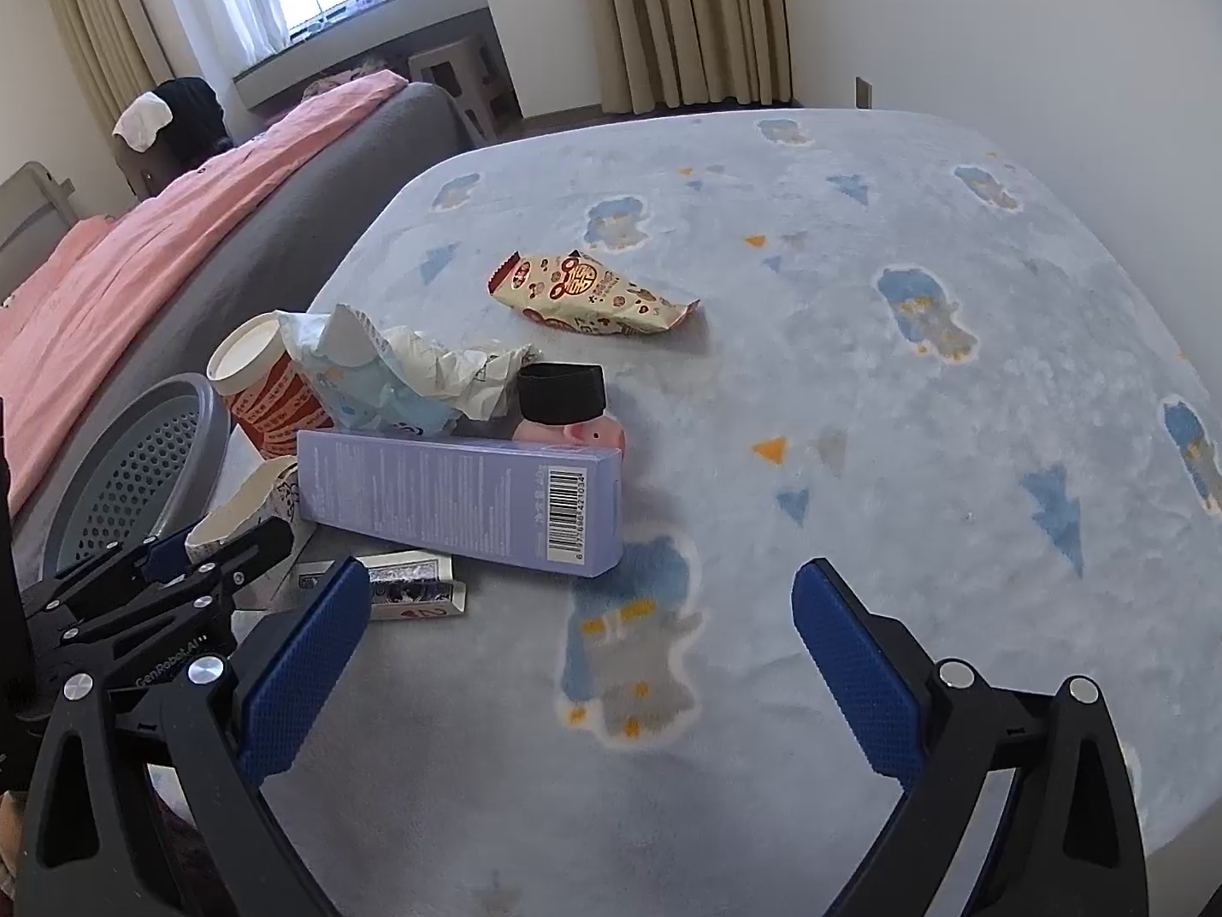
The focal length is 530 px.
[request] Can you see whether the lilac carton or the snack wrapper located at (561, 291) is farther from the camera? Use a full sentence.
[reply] In terms of distance to the camera, between the lilac carton and the snack wrapper located at (561, 291) the larger belongs to the snack wrapper.
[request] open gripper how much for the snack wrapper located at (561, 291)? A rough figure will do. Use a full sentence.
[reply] The snack wrapper located at (561, 291) is roughly 4 centimeters across.
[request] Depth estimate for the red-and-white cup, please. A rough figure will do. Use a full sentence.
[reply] The estimated depth of the red-and-white cup from the camera is 22 centimeters.
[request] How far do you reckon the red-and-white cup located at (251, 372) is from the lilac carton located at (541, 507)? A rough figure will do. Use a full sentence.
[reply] Measured in 3D, the distance from the red-and-white cup located at (251, 372) to the lilac carton located at (541, 507) is 17 centimeters.
